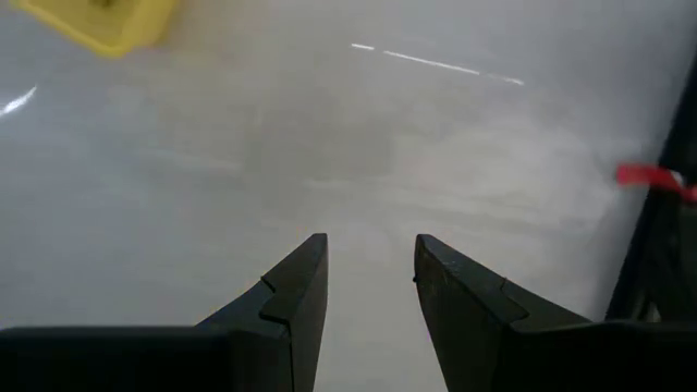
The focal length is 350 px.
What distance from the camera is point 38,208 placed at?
22.4cm

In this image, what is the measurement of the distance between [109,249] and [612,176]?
35.8 cm

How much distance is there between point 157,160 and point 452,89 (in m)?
0.195

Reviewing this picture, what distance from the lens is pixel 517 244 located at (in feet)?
0.862

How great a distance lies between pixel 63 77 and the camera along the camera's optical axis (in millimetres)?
208

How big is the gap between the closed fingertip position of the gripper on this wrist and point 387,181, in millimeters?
136

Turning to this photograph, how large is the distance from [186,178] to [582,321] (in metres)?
0.223

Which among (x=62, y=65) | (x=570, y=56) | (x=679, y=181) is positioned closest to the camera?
(x=62, y=65)

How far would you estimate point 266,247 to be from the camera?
243 millimetres

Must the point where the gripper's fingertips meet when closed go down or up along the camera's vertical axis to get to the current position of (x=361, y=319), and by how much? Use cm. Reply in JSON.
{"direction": "down", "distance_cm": 7.4}

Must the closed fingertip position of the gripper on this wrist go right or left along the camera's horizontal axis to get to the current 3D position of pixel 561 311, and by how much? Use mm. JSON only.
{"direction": "right", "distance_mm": 28}

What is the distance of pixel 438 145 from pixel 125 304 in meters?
0.241

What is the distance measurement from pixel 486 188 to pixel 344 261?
112 mm

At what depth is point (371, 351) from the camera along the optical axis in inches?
10.62

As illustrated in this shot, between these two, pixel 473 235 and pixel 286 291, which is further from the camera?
pixel 473 235

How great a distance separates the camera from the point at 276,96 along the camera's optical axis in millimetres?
222

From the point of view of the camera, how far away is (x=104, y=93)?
0.212 metres

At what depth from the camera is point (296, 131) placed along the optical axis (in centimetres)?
22.8

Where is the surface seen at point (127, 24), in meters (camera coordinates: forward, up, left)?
(0.156, 0.076, 0.097)

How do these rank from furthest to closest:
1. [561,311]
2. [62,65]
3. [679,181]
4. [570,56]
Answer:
[679,181] > [570,56] > [62,65] > [561,311]

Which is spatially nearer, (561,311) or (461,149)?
(561,311)

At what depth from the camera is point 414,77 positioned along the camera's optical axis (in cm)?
22.8

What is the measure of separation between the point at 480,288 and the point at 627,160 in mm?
260

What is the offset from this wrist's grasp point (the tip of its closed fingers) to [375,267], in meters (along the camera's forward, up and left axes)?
(0.145, -0.033, -0.010)

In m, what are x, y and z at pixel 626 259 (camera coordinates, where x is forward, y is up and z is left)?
(0.274, -0.050, -0.219)

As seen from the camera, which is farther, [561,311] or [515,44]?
[515,44]

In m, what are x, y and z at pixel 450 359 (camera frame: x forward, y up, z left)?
(0.082, -0.038, -0.024)
